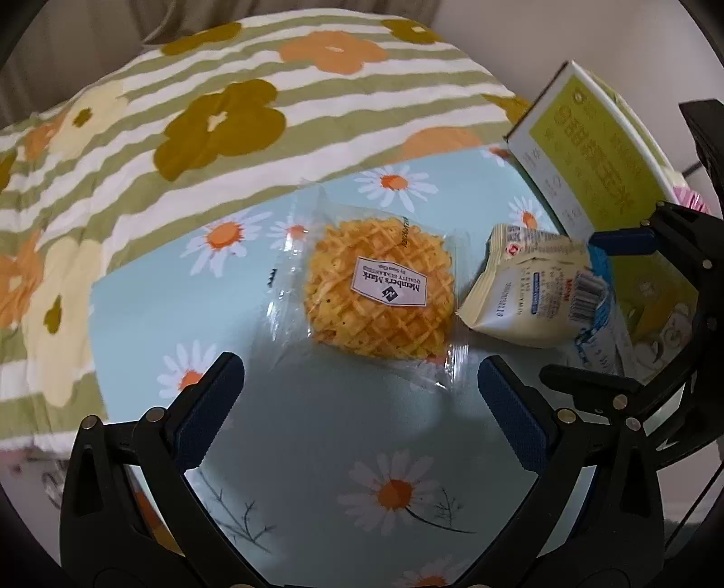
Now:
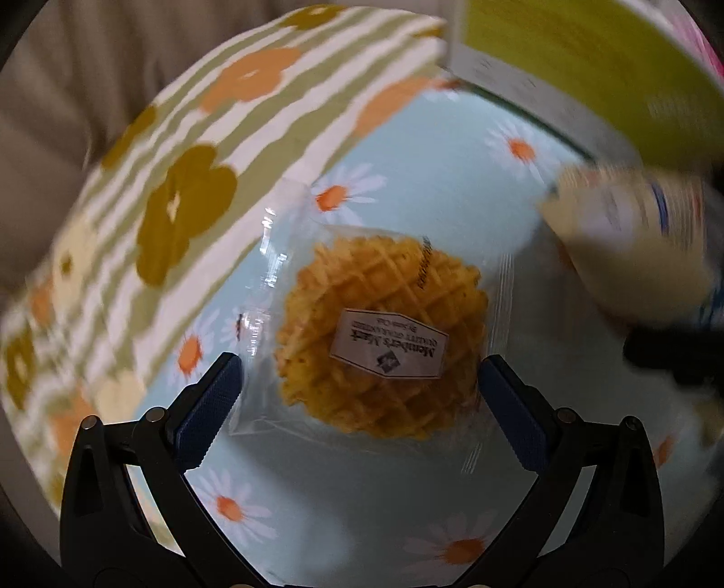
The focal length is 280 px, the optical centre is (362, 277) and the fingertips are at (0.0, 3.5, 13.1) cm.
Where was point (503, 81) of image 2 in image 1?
[541, 171]
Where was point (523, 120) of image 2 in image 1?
[539, 202]
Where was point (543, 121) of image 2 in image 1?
[552, 210]
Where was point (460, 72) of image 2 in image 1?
[515, 149]
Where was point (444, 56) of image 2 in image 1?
[509, 132]
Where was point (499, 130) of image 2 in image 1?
[521, 202]
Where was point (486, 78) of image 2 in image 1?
[531, 163]
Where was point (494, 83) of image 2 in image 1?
[534, 169]
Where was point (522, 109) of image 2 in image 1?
[543, 195]
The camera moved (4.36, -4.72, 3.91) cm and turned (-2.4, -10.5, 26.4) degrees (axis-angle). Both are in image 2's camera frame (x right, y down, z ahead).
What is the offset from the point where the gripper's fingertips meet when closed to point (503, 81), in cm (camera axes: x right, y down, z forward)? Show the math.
Same point in image 1: (541, 171)
Lens distortion: too large to triangulate
Depth ~ 14.0 cm
Right of the camera ~ 9.8 cm
Down from the camera ~ -13.6 cm
From the fingertips = (right, down, depth) - fingertips = (9.8, -13.6, 14.0) - (0.0, 3.5, 13.1) = (9.8, -17.1, 0.9) cm
Would the fingertips close on that exact spot? no
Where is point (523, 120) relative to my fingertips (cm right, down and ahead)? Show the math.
Same point in image 1: (539, 202)
Lens distortion: large, but it mostly cancels out here
With the camera's turn undone = (539, 202) rotated by (2.4, 10.5, -26.4) degrees = (557, 84)
Shift in y = 84 - 120 = -36 px
Pixels from centre = 84 - 277 = -193 px
Depth = (focal length * move down - pixels from centre * move ahead) / shift = (280 * (-4.72) - (-193) * 3.91) / (-36) = (-1321.6 - (-754.63)) / (-36) = -566.97 / (-36) = 15.7 cm
Right of the camera ~ 11.8 cm
Down from the camera ~ -11.6 cm
From the fingertips = (right, down, depth) - fingertips = (11.8, -11.6, 15.7) - (0.0, 3.5, 13.1) = (11.8, -15.1, 2.6) cm
Would the fingertips close on that exact spot? no
